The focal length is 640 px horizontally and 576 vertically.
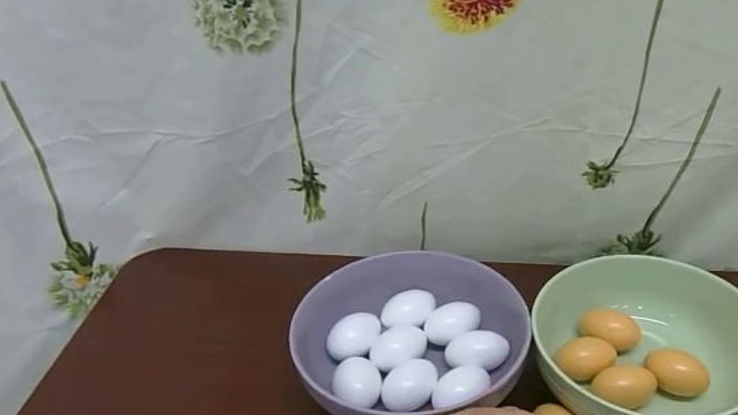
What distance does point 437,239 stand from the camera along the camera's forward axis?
71.9cm

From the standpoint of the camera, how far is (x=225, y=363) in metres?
0.654

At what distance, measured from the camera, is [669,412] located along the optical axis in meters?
0.517

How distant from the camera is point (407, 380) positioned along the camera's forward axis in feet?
1.786

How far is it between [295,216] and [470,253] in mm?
200

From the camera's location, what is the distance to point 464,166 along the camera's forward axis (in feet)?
2.134

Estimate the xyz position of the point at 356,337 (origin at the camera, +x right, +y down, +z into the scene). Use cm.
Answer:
(-1.2, 13.3, 59.2)

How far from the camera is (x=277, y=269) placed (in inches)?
30.58

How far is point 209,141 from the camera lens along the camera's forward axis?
678 millimetres

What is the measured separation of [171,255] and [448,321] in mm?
364

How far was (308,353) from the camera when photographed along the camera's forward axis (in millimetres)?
569

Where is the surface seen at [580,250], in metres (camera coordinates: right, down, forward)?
(0.241, 0.053, 0.714)

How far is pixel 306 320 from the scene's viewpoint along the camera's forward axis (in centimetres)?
58.0

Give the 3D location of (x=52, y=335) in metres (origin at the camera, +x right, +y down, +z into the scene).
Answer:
(-0.330, 0.153, 0.721)

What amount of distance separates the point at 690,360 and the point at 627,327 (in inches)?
2.59
